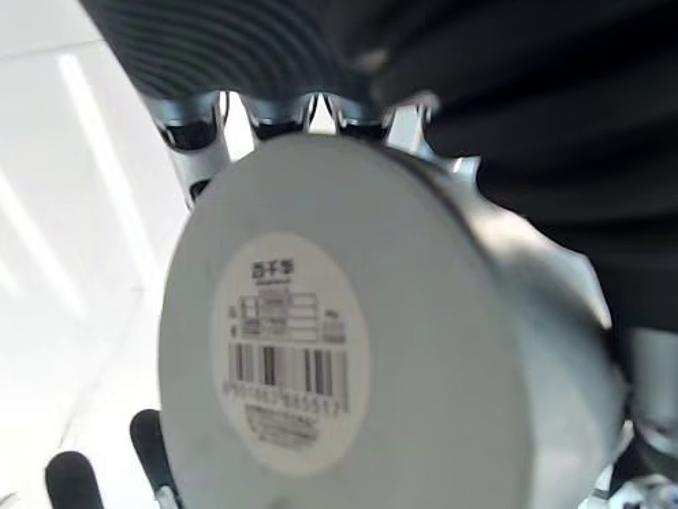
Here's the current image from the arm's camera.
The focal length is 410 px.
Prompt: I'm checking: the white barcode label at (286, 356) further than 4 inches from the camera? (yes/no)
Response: no

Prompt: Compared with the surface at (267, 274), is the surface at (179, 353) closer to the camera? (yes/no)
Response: no

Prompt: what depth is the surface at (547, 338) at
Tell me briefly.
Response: About 2.3 inches.

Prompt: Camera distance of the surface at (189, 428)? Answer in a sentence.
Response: The camera is 3.9 inches from the surface at (189, 428).

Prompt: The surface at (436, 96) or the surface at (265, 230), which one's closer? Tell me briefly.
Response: The surface at (436, 96).

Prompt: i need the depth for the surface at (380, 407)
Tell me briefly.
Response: Maybe 2.8 inches.

